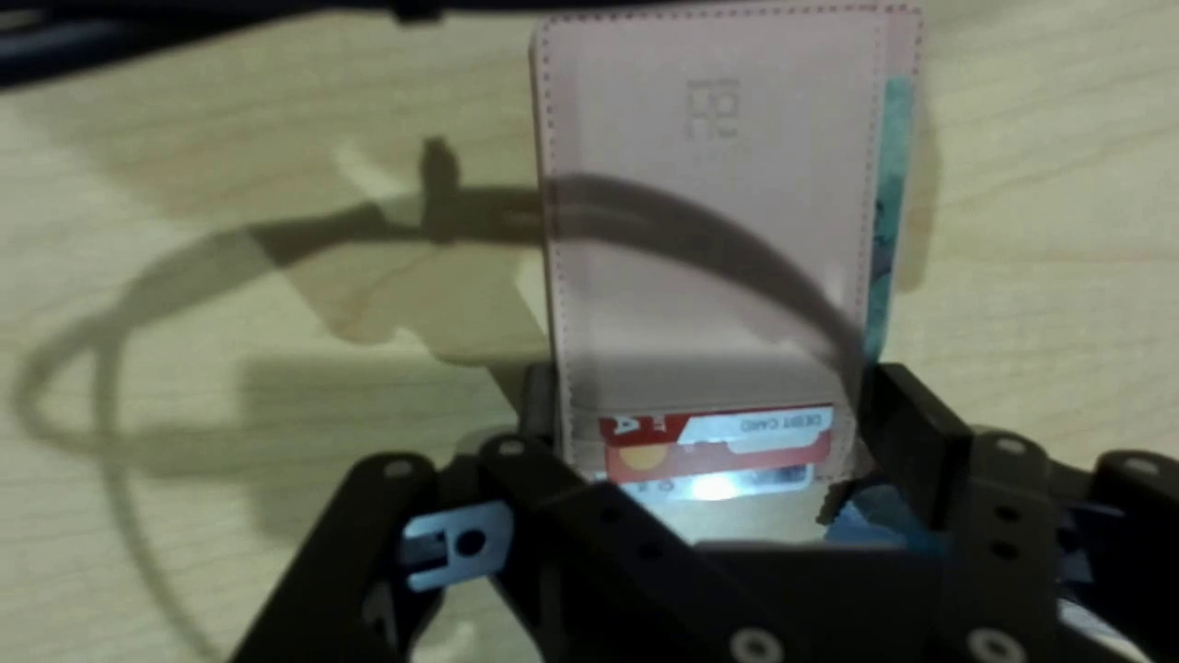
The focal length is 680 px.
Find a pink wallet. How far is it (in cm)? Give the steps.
Pixel: (710, 102)
Edges: (547, 241), (871, 241)
Size in pixels = 871 - 547 = 324 px
Real size ≈ 6.8 cm
Distance = focal length * real size / size in pixels = 680 * 6.8 / 324 = 14.3 cm
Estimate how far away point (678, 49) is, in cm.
12.7
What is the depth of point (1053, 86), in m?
0.151
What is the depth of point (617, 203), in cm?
13.6
